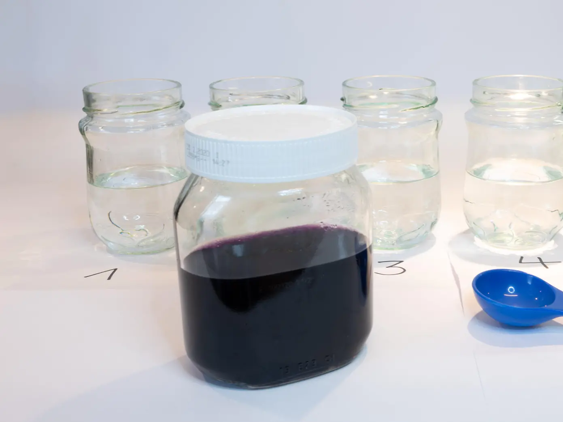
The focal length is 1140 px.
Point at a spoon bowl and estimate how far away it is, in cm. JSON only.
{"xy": [515, 297], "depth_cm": 59.2}
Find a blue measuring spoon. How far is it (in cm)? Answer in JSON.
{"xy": [554, 303], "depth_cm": 57.1}
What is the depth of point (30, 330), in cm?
57.3
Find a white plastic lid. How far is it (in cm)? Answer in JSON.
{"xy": [270, 144], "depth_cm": 47.3}
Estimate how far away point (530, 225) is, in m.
0.686
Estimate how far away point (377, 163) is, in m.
0.701
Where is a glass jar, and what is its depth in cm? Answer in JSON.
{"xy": [273, 245], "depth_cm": 50.2}
